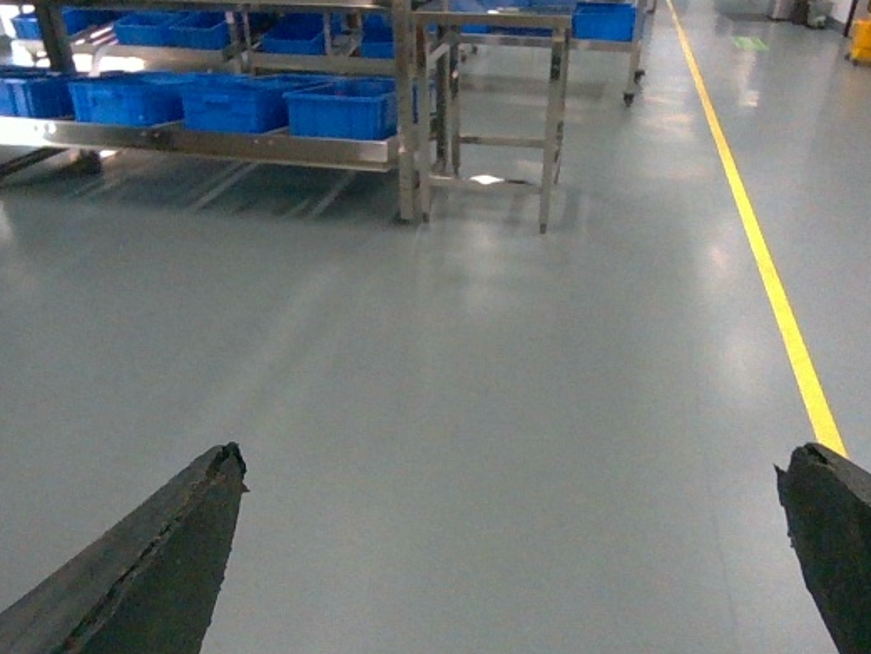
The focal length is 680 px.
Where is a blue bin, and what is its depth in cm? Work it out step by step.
Position in the image: (345, 109)
Endpoints: (288, 109), (395, 109)
Apparent size = 395 - 288 = 107 px
Physical size: about 37.9 cm
Depth = focal length * physical size / apparent size = 680 * 37.9 / 107 = 240.9 cm
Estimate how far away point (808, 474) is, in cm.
9.5
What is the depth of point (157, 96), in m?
2.570
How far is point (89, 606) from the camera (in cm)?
6.7
